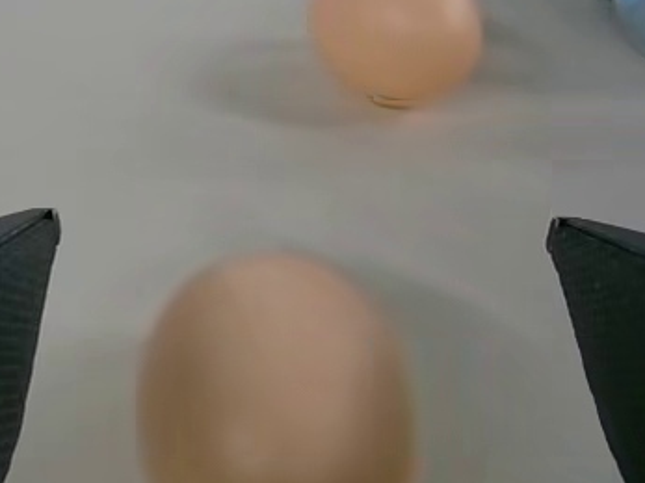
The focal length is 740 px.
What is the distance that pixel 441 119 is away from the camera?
0.654ft

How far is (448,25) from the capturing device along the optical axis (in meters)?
0.180

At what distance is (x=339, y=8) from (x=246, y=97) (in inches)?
1.56

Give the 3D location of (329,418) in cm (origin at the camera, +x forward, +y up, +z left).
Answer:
(10.0, -2.4, -0.1)

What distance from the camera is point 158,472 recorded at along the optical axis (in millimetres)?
102

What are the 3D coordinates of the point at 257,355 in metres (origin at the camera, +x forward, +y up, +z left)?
(0.106, -0.016, 0.009)

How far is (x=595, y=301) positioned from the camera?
95mm

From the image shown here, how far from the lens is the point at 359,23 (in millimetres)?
178

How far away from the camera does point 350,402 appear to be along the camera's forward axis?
10.3cm

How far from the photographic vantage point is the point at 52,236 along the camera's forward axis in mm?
97

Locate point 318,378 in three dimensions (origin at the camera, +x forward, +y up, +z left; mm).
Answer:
(104, -19, 1)

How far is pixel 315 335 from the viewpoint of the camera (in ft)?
0.361

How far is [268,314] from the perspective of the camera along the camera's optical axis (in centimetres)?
11.2
